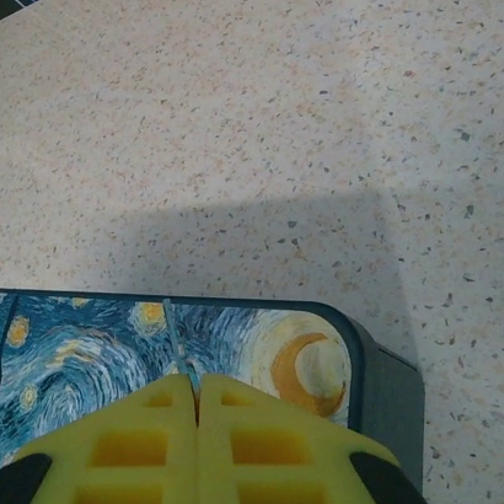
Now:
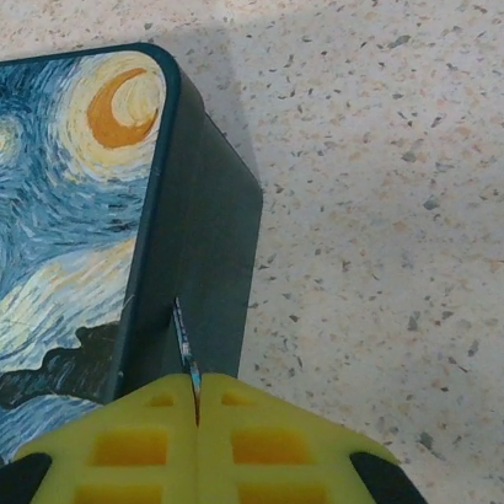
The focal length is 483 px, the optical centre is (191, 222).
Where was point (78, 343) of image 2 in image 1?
out of view
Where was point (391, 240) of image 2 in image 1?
out of view
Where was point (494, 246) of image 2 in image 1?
out of view
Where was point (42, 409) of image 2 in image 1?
out of view
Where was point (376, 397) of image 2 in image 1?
out of view
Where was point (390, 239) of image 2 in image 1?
out of view
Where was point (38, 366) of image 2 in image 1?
out of view
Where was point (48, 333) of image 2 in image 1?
out of view
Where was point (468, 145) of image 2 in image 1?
out of view
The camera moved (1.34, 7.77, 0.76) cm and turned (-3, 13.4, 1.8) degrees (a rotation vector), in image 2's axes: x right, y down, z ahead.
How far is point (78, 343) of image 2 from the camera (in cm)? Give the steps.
Match in image 1: out of view, so can't triangulate
Depth by eye: about 9.2 cm
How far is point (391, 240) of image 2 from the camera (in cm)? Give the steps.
Match in image 1: out of view, so can't triangulate
Depth by eye: about 14.9 cm
